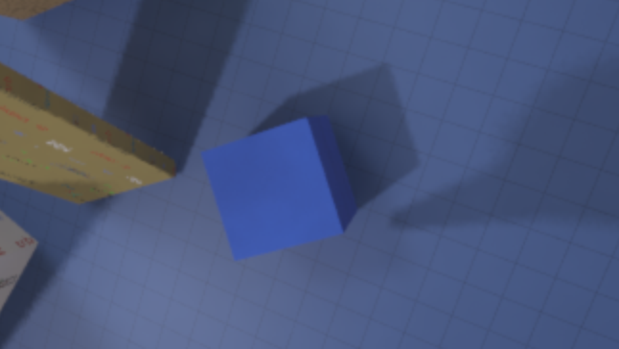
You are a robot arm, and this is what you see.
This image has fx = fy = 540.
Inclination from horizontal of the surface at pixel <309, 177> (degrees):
0
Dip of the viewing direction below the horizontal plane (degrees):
76
